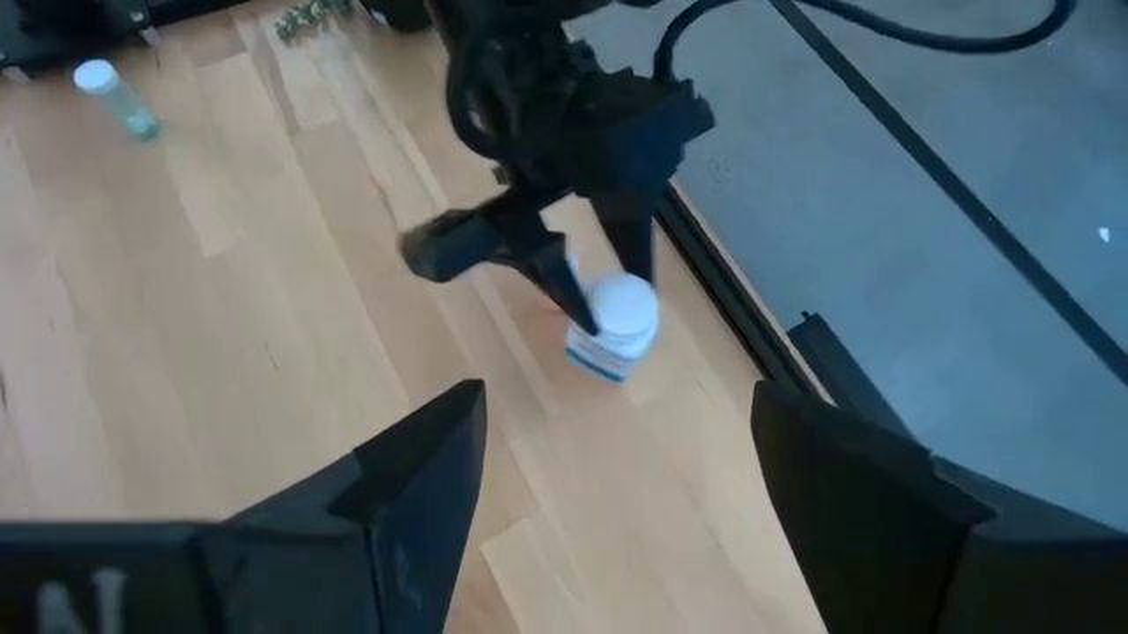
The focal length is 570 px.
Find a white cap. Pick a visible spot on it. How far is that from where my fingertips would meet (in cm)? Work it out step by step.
Where the fingertips would meet: pixel (615, 411), depth ≈ 10.9 cm
White cap: pixel (96, 76), depth ≈ 42.2 cm
Forward = object depth - fingertip depth = 42.2 - 10.9 = 31.3 cm
Right of the fingertips ≈ -35.7 cm
Down from the fingertips ≈ -19.6 cm
Straight-line distance = √(forward² + right² + down²) = √(31.3² + (-35.7)² + (-19.6)²) = 51.4 cm
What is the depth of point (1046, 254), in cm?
158.1
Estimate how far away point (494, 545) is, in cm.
37.9
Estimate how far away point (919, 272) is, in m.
1.520
